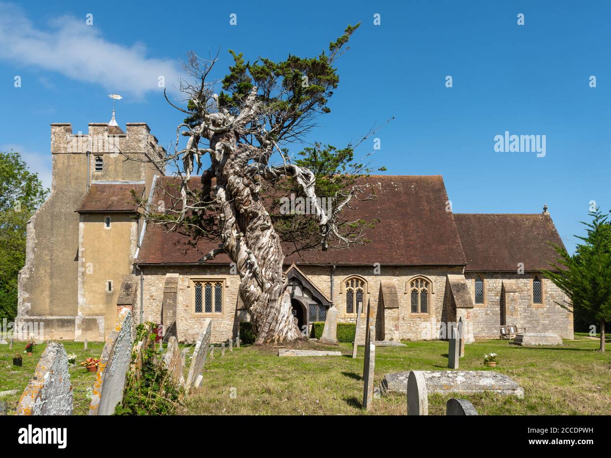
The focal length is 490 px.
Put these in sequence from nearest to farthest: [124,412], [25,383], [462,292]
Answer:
[124,412] < [25,383] < [462,292]

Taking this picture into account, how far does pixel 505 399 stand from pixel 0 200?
43242mm

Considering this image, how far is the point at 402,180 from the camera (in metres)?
29.4

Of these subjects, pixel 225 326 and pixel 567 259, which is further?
pixel 225 326

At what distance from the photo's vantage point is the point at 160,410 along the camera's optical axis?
707 centimetres

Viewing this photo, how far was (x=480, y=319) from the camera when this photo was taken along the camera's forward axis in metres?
27.0

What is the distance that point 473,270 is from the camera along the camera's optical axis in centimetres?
2681

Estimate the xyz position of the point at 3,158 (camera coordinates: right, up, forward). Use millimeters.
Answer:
(-25318, 5930, 40824)

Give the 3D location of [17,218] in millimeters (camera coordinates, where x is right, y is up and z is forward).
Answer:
(-22728, 853, 38417)

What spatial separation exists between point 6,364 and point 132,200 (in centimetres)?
1223

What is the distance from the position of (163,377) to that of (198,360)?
2.08m

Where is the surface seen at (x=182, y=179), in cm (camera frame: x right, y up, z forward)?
(-398, 160, 1580)

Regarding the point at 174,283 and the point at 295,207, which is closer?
the point at 295,207

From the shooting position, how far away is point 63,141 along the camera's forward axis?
27.5m

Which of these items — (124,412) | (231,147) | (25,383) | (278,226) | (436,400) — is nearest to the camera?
(124,412)

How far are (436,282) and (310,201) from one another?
1151 centimetres

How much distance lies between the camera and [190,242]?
1928 cm

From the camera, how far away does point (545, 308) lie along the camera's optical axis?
27.0 metres

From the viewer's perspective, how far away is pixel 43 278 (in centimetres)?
2605

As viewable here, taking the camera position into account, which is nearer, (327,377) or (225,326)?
(327,377)

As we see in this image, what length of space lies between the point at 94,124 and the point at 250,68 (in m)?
14.8

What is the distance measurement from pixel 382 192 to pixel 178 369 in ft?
70.5

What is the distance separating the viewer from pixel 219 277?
25.3m
